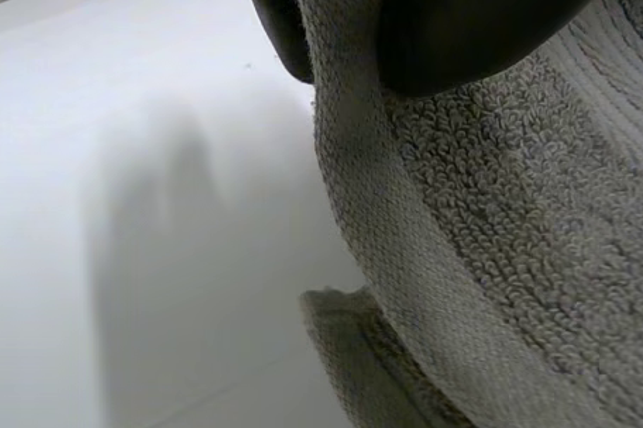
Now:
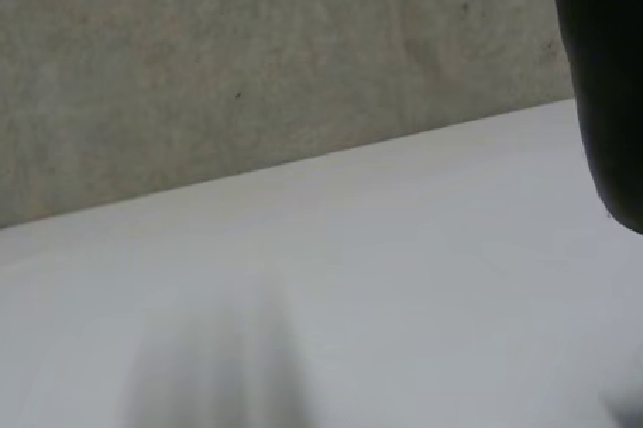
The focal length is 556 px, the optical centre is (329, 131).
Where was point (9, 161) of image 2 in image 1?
out of view
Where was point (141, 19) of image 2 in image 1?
out of view
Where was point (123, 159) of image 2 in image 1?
out of view
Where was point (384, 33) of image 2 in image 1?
out of view
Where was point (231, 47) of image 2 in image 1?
out of view
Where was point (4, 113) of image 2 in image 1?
out of view
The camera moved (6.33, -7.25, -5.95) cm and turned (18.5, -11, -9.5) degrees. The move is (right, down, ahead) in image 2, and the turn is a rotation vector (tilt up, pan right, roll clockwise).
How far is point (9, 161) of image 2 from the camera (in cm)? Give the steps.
In image 1: out of view, so can't triangulate
Depth ≈ 65.8 cm
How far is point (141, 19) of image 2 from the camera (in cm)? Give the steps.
In image 1: out of view, so can't triangulate
Depth ≈ 65.0 cm
